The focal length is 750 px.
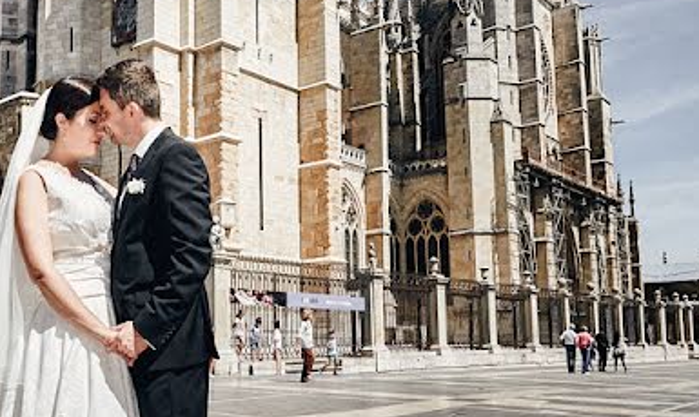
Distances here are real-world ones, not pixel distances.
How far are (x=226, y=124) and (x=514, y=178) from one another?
13.5 m

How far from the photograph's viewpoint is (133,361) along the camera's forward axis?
7.15 ft

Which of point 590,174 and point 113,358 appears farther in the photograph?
point 590,174

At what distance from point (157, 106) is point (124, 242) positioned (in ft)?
1.51

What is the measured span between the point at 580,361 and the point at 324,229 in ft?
28.7

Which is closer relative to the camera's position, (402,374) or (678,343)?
(402,374)

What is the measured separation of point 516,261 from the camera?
95.1 ft

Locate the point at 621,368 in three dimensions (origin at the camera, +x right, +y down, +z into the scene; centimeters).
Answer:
(830, 502, 2467)

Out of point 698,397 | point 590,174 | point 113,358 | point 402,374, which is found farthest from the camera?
point 590,174

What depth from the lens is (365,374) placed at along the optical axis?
18234 millimetres

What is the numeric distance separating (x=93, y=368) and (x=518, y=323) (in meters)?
26.3

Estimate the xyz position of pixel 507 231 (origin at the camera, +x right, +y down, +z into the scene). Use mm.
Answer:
(5678, 866, 28879)

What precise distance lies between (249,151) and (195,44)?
3.51 meters

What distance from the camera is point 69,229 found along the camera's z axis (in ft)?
7.51

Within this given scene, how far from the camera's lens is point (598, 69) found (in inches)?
1635

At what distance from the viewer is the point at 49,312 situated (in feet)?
7.30

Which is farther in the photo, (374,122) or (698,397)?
(374,122)

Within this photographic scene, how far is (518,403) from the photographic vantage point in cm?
1031

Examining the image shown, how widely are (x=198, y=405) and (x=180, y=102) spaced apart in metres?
19.7

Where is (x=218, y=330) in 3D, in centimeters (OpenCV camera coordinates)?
(-294, 273, 1647)

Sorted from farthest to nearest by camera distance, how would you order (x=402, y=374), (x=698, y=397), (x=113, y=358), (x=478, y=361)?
(x=478, y=361), (x=402, y=374), (x=698, y=397), (x=113, y=358)

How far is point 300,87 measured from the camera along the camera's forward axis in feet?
81.3

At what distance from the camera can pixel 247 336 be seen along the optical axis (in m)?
19.0
